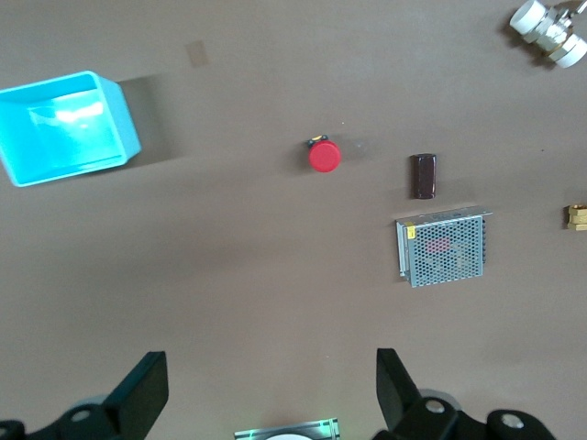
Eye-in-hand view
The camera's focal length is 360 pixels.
Operator: how wide would u say the red button at (324,156) is
Robot: approx. 4.1cm
Operator: At what distance from the camera does the cyan bin at (64,127) appear?
Robot: approx. 48.6cm
